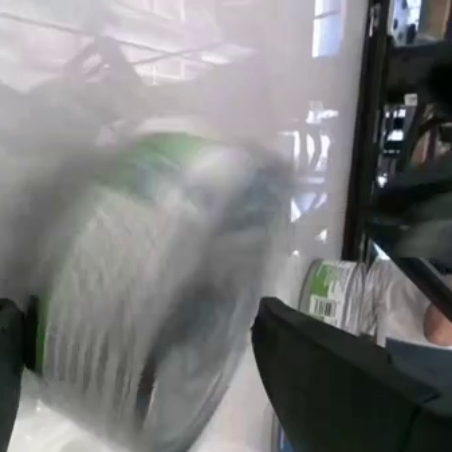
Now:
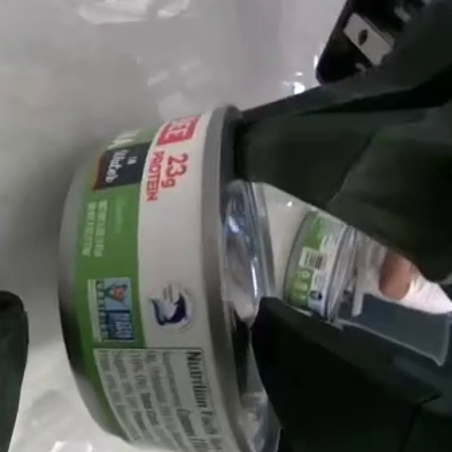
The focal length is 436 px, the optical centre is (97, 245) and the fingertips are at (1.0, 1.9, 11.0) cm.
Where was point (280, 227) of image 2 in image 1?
[288, 278]
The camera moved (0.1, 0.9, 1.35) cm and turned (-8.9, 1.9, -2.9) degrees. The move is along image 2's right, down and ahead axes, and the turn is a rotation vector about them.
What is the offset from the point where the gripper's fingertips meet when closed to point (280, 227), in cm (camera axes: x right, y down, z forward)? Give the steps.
In image 1: (288, 278)
Lens distortion: small
With the camera's turn undone = (288, 278) rotated by (8.9, -1.9, 2.9) degrees = (271, 219)
Parallax in x = 271 − 280 = -9 px, too small to triangulate
Estimated depth ≈ 29.5 cm
Right of the camera = (x − centre x) × depth / focal length = (280 − 97) × 29.5 / 436 = 12.4 cm
Down from the camera = (y − centre y) × depth / focal length = (227 − 245) × 29.5 / 436 = -1.2 cm
From the fingertips = (right, down, depth) − fingertips = (12.4, -1.2, 29.5) − (1.0, 1.9, 11.0) = (11.4, -3.1, 18.5) cm
Would closing now pinch that exact spot? no
